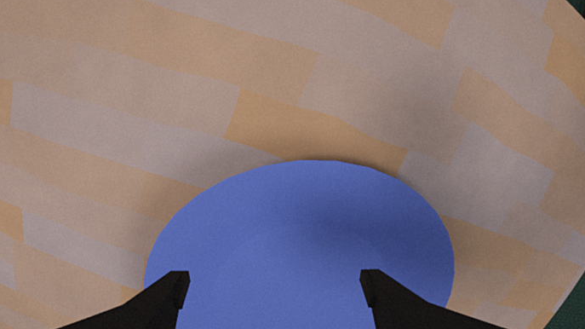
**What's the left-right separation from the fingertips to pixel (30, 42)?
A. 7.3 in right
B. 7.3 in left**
B

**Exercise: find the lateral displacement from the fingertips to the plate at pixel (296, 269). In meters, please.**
0.018 m right

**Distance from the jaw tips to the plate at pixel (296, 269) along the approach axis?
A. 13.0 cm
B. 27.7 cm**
A

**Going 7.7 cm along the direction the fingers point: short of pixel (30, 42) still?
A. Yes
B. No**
A

